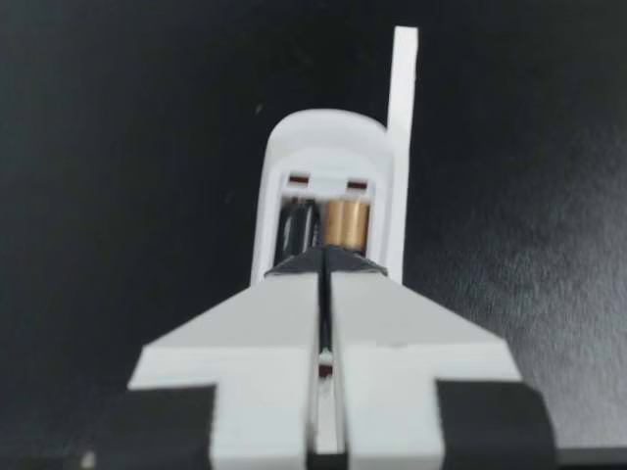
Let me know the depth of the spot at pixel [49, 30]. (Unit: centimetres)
around 24.7 centimetres
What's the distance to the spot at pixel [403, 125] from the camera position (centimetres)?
around 24.3 centimetres
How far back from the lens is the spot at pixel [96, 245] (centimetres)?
around 23.2 centimetres
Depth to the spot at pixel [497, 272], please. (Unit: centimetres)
around 23.3 centimetres
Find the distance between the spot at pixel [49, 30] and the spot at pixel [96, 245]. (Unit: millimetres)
around 90 millimetres
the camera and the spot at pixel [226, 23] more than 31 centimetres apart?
no
